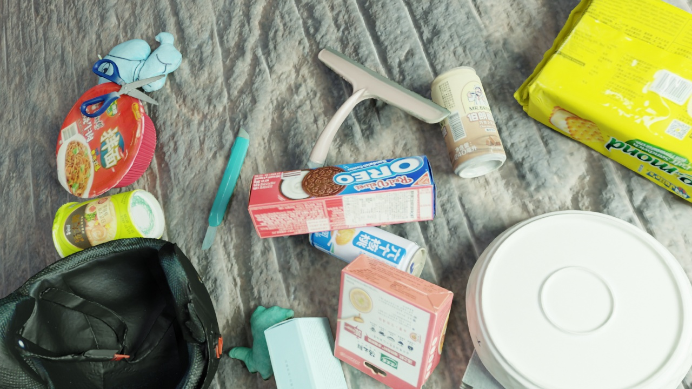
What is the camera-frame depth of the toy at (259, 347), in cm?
63.5
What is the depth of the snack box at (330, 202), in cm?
56.9
